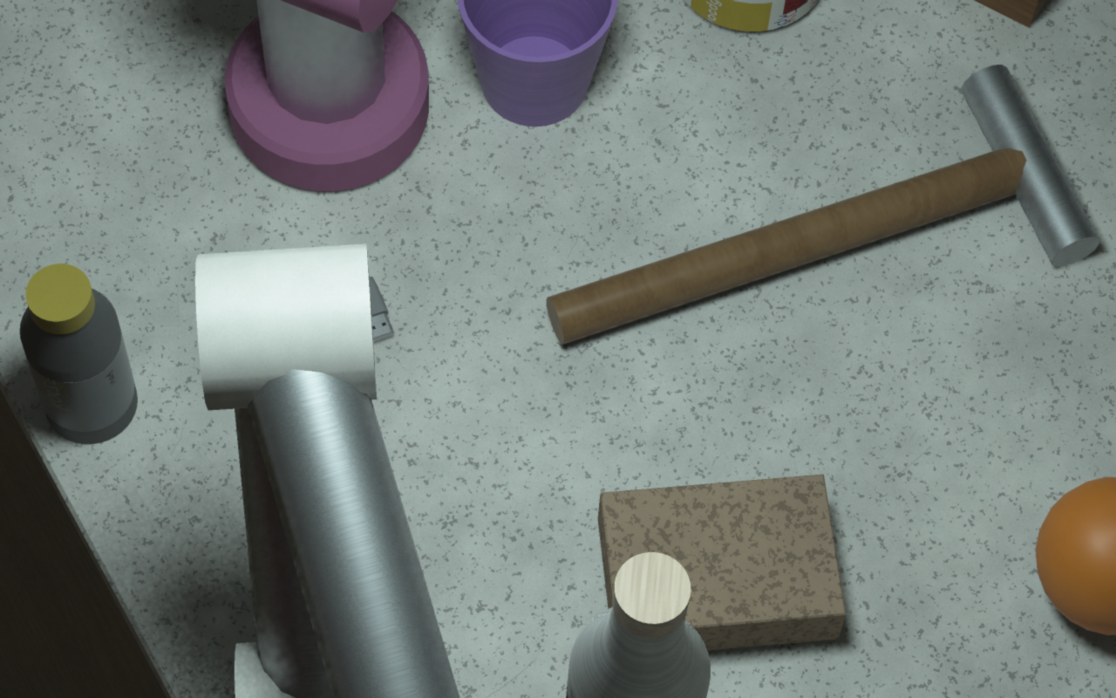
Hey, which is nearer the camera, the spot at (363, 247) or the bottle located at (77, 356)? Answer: Going with the spot at (363, 247).
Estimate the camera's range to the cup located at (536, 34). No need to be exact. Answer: 1.4m from the camera.
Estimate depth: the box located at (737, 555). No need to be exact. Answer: It's 1.3m away.
